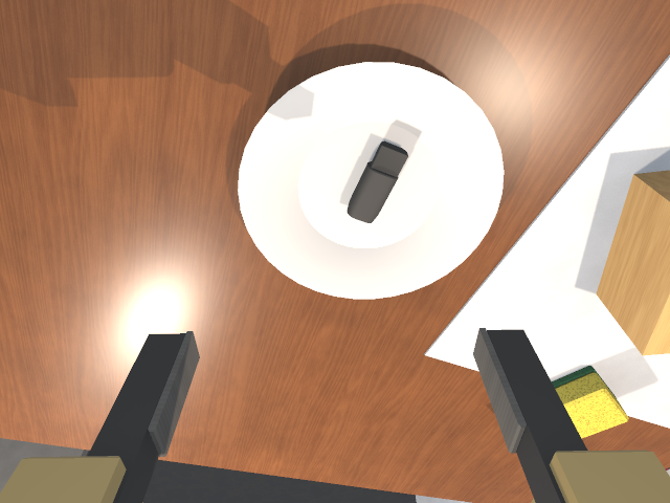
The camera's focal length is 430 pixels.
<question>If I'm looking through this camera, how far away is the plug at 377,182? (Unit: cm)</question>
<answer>About 23.8 centimeters.</answer>
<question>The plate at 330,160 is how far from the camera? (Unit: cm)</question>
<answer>24.5 centimeters or so.</answer>
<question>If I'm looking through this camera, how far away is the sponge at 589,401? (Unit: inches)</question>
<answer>Depth: 13.5 inches.</answer>
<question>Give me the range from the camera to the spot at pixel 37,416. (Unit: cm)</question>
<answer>39.7 centimeters, roughly.</answer>
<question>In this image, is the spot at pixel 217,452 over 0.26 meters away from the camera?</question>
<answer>yes</answer>
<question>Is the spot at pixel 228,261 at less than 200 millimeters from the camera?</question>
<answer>no</answer>
